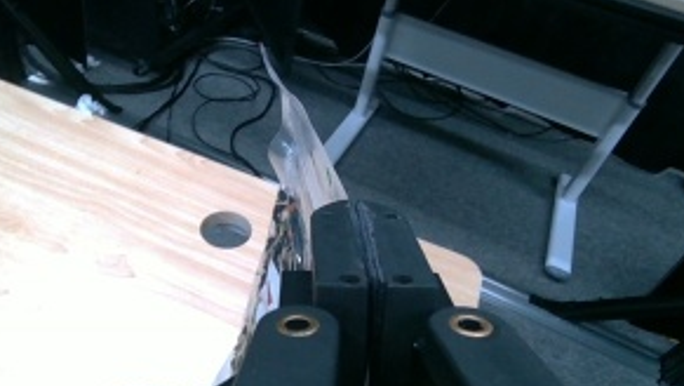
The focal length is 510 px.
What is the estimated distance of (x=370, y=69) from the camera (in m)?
1.619

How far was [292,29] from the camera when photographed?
159.7 centimetres

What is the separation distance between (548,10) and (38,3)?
142.5cm

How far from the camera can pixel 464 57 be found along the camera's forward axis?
1.540m

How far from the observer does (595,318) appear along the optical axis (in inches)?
47.86

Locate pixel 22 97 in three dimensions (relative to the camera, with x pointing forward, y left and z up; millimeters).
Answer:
(571, 368, 110)

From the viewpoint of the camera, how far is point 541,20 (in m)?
1.497

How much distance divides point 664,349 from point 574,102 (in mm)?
682

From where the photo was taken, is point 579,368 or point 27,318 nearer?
point 27,318

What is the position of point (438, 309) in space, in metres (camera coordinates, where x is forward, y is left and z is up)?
(0.082, -0.015, -0.019)

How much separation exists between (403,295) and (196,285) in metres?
0.387

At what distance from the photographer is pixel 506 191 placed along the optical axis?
1.614 m

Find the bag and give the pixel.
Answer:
[297,196]

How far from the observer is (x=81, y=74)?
4.927 ft

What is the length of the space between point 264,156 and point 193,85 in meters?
0.414

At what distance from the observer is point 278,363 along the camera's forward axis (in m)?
0.063

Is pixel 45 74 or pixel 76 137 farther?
pixel 45 74

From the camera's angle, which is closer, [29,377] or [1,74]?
[29,377]
